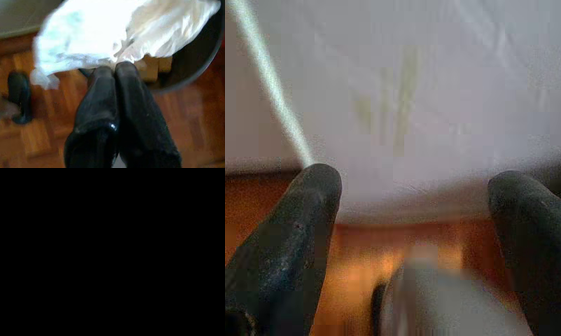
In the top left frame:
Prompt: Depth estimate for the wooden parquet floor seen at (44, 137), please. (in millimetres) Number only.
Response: 623

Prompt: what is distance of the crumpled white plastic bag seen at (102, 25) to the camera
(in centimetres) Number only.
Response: 9.9

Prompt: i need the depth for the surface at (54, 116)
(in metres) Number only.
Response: 0.615

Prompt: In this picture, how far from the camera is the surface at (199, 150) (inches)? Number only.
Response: 25.4

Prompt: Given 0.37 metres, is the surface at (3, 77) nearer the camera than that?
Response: Nope

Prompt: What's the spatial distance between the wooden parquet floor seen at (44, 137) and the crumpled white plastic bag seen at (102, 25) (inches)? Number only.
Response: 25.1

